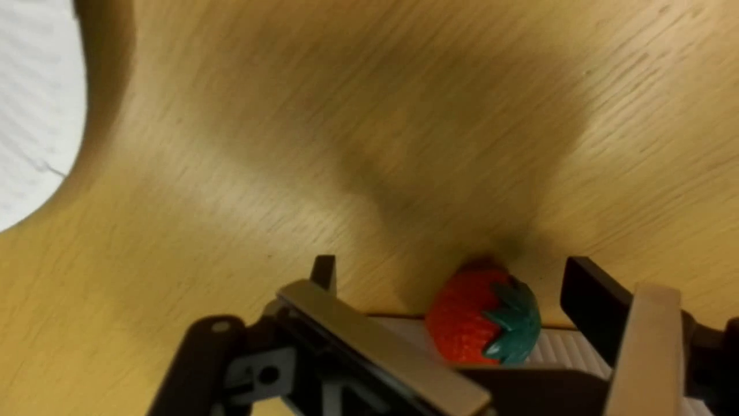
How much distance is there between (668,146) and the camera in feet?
0.496

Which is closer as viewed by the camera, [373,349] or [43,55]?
[373,349]

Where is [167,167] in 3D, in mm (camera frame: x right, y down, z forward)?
(-80, -17, 167)

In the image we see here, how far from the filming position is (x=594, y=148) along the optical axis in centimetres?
15.3

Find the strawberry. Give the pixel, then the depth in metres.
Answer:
(467, 314), 0.166 metres

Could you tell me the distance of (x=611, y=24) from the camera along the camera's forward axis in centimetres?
12.8

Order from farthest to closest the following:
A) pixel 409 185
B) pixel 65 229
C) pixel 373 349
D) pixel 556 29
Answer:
pixel 65 229 > pixel 409 185 > pixel 556 29 > pixel 373 349

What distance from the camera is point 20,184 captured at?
159mm

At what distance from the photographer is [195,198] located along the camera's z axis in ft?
0.577

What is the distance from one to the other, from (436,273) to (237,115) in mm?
110

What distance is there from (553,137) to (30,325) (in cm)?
28.6

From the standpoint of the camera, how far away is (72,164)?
0.153 meters

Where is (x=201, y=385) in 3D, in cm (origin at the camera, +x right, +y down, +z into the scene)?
(-3.3, 3.4, 8.2)

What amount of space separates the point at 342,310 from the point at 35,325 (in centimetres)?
22.9

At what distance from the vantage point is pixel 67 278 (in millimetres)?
212

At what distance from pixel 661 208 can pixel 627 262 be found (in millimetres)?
30

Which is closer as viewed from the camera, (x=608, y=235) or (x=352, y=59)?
(x=352, y=59)

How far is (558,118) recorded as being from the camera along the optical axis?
0.146 metres
